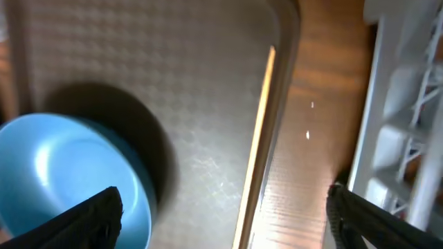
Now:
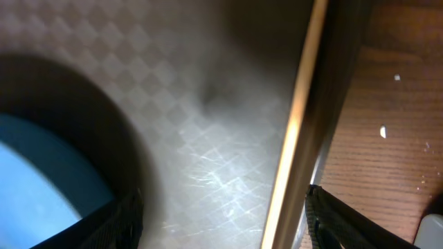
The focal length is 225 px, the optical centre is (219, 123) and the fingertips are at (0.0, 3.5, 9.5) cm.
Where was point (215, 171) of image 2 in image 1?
[213, 157]
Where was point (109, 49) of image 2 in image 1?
[152, 84]
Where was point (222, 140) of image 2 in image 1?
[216, 138]
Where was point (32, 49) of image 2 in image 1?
[106, 81]
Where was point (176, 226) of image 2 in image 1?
[186, 194]
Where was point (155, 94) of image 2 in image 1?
[178, 111]
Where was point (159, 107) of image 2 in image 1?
[180, 118]
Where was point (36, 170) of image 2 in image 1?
[113, 149]
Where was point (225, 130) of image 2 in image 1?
[219, 132]
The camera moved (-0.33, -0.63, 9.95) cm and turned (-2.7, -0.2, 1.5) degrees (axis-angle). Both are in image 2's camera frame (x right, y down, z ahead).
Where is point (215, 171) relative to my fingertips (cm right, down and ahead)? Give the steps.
In image 1: (213, 157)
Lens distortion: small
Corrected for the turn = (213, 157) rotated by (2.7, 0.2, -1.5) degrees = (215, 146)
Disparity in y = 146 - 171 = -25 px
Pixels from centre = 146 - 123 = 23 px
Depth = (focal length × move down - pixels from centre × move ahead) / disparity = (225 × (-0.63) - 23 × 9.95) / (-25) = (-141.75 - 228.85) / (-25) = -370.6 / (-25) = 14.8 cm
Right of the camera = (x - centre x) × depth / focal length = (215 - 219) × 14.8 / 225 = -0.3 cm
Down from the camera = (y - centre y) × depth / focal length = (171 - 123) × 14.8 / 225 = 3.2 cm
Offset = (right, down, depth) - fingertips = (-0.3, 3.2, 14.8) - (0.0, 3.5, 9.5) = (-0.3, -0.3, 5.3) cm
Would the fingertips close on that exact spot? no
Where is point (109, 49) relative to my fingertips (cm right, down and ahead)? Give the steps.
In image 1: (152, 84)
Lens distortion: small
Corrected for the turn = (152, 84) rotated by (2.7, 0.2, -1.5) degrees = (151, 75)
Disparity in x = 151 - 109 = 42 px
Pixels from centre = 151 - 219 = -68 px
Depth = (focal length × move right - pixels from centre × move ahead) / disparity = (225 × (-0.33) - (-68) × 9.95) / 42 = (-74.25 - (-676.6)) / 42 = 602.35 / 42 = 14.3 cm
Right of the camera = (x - centre x) × depth / focal length = (109 - 219) × 14.3 / 225 = -7.0 cm
Down from the camera = (y - centre y) × depth / focal length = (49 - 123) × 14.3 / 225 = -4.7 cm
Offset = (right, down, depth) - fingertips = (-7.0, -4.7, 14.3) - (0.0, 3.5, 9.5) = (-7.0, -8.2, 4.8) cm
Would the fingertips close on that exact spot? no
